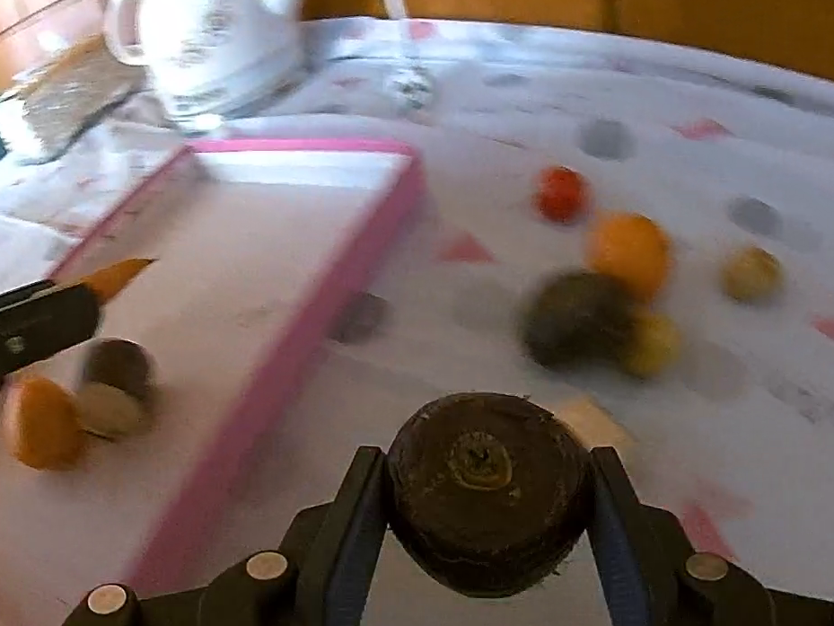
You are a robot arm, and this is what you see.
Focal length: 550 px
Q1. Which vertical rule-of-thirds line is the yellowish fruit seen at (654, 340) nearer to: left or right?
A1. right

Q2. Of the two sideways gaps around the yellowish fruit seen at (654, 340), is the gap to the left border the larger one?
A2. yes

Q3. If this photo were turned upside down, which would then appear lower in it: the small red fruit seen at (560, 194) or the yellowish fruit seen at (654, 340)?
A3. the small red fruit

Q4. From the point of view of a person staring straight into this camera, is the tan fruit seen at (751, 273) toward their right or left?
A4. left

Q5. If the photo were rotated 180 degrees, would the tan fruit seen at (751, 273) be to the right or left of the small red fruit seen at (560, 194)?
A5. left

